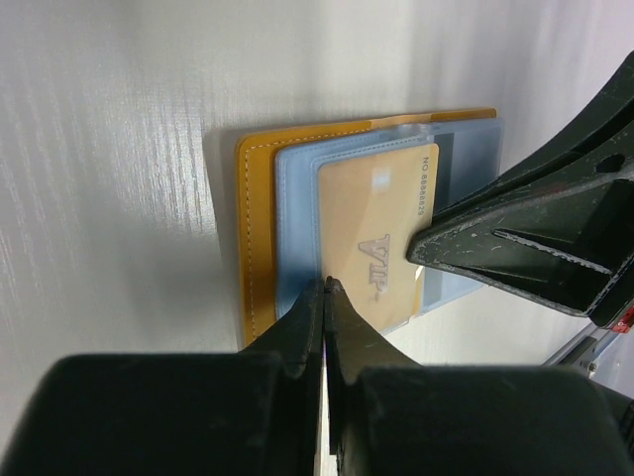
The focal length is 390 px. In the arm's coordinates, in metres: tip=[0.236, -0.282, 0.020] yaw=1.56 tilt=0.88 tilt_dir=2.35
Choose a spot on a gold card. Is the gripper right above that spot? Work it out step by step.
Gold card: pixel (374, 197)
Where the gripper would land: (308, 280)
Error right in the picture ~ 0.022 m
Error up in the picture ~ 0.033 m
Picture right, in the arm's axes = (cos(yaw), sin(yaw)) = (cos(1.56), sin(1.56)) = (0.011, 1.000)
Picture up, in the arm's axes = (-sin(yaw), cos(yaw)) = (-1.000, 0.011)
Move = error right * picture right + error up * picture up = 0.022 * (0.011, 1.000) + 0.033 * (-1.000, 0.011) = (-0.033, 0.022) m
Target = tip + move = (0.236, -0.282) + (-0.033, 0.022) = (0.203, -0.260) m
Length of the move = sqrt((-0.033)**2 + 0.022**2) = 0.040 m
Lined up (within 0.02 m)? 0.040 >= 0.02, so no
